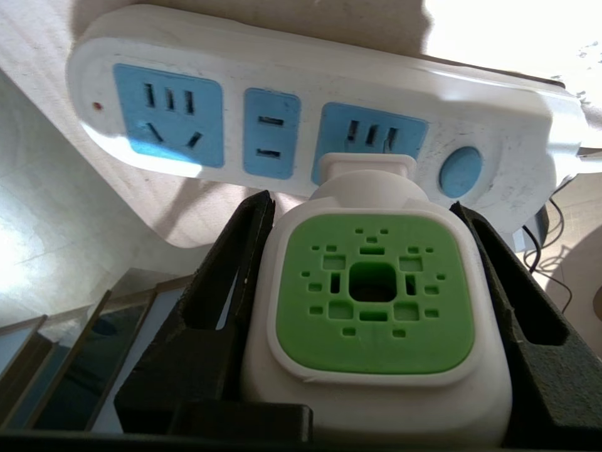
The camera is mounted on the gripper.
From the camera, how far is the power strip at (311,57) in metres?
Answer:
0.137 metres.
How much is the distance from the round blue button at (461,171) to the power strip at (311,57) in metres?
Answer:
0.068 metres.
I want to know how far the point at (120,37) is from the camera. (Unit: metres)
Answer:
0.137 metres.
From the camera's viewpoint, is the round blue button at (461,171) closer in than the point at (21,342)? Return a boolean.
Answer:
True
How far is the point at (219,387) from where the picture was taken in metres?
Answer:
0.070 metres.
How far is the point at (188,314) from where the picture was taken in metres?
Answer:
0.087 metres.
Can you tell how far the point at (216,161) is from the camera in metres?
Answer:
0.161 metres.
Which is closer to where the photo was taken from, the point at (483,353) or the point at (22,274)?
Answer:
The point at (483,353).
